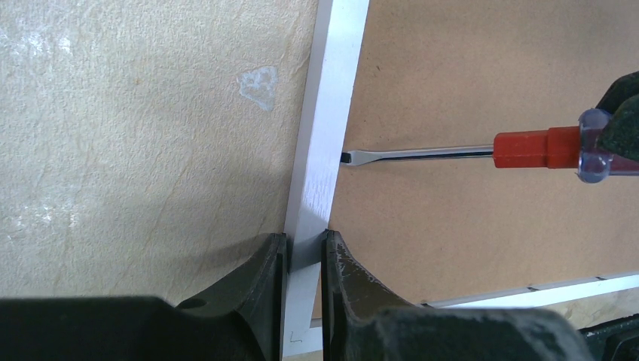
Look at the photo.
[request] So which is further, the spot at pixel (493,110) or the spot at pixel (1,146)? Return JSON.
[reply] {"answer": "spot at pixel (493,110)"}
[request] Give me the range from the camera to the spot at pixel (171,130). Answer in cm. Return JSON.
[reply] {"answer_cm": 12.0}
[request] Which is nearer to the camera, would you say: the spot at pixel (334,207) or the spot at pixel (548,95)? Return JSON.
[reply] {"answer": "spot at pixel (334,207)"}
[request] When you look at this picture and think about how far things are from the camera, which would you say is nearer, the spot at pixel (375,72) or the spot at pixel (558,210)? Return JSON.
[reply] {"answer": "spot at pixel (375,72)"}
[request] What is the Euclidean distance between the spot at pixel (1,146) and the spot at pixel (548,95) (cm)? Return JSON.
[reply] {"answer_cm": 25.2}
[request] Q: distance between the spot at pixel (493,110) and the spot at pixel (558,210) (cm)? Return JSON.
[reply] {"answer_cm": 11.0}
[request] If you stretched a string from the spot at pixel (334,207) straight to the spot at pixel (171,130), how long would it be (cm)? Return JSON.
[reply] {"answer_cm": 7.6}
